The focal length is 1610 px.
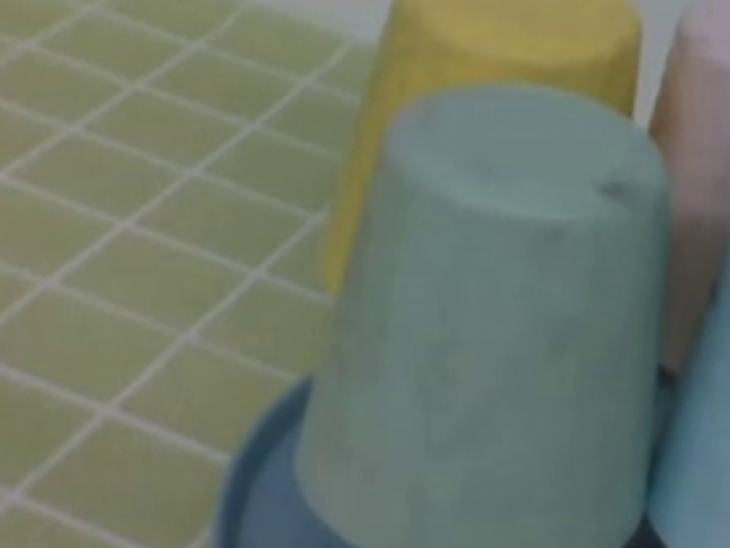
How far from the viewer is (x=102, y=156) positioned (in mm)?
581

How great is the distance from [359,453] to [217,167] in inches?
10.20

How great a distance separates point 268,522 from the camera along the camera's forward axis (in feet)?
1.423

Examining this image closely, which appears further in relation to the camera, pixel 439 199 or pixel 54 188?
pixel 54 188

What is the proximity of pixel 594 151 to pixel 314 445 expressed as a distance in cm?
9.2

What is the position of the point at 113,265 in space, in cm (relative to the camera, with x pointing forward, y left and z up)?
(53.2, 8.1, 0.3)

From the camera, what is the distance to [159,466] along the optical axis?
1.509 ft

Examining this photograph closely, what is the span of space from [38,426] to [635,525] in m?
0.195

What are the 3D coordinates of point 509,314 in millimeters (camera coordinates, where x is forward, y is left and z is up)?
(311, -28, -8)

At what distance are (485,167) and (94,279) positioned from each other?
242mm

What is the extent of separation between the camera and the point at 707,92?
1.183 ft

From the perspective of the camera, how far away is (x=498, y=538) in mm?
330

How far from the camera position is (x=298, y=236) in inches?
21.71

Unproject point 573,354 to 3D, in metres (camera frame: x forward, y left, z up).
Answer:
(0.315, -0.041, -0.016)

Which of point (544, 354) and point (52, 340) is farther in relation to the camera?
point (52, 340)

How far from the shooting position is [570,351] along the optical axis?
12.37 inches

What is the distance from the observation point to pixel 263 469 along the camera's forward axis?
45.1cm

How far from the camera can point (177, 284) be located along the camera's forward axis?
20.74 inches

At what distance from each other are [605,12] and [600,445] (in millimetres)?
104

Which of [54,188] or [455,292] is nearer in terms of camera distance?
[455,292]
